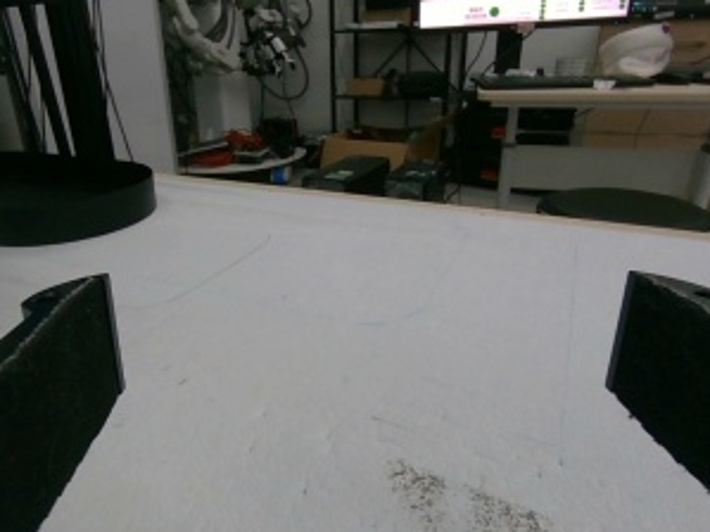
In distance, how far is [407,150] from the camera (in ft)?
8.154

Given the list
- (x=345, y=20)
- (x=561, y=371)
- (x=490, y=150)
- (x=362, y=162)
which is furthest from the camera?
(x=345, y=20)

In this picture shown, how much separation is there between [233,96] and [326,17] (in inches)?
30.96

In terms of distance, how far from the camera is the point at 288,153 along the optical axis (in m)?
2.874

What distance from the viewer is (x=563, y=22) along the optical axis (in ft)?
5.063

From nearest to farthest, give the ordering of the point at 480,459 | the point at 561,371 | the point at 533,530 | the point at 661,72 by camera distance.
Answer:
the point at 533,530, the point at 480,459, the point at 561,371, the point at 661,72

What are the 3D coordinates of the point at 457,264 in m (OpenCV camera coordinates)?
(0.063, -0.001, 0.332)

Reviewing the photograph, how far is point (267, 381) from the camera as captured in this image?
218mm

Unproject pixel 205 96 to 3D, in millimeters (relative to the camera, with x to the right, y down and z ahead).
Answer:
(-746, -846, 2521)

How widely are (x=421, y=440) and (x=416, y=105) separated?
3.157 m

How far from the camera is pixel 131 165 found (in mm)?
482

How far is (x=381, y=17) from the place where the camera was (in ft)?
9.570

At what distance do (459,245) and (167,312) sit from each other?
198 mm

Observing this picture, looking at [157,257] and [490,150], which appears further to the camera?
[490,150]

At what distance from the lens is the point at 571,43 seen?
2764mm

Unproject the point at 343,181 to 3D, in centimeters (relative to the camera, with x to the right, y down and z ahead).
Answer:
(-4.2, -27.4, 168.9)

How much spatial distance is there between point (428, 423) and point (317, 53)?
3.121m

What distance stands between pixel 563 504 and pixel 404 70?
3238mm

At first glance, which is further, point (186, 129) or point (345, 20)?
point (345, 20)

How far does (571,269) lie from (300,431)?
0.690ft

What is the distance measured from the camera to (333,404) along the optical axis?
0.204 meters

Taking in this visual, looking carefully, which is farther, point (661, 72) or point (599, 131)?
point (599, 131)

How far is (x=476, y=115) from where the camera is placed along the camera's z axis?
2.704 m
